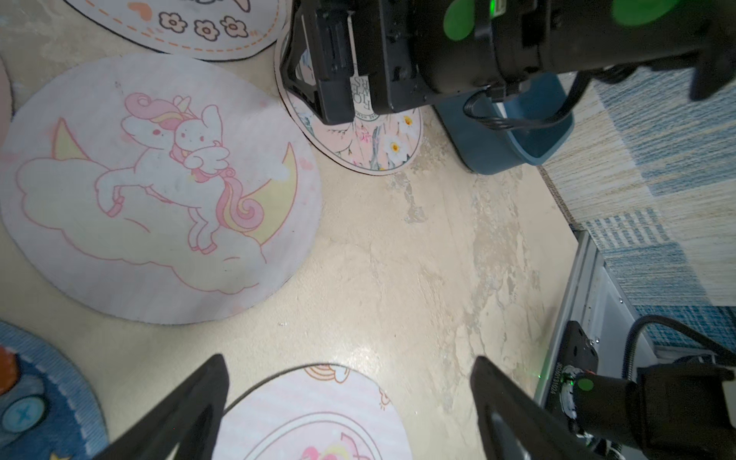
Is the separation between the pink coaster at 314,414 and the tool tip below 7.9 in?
Yes
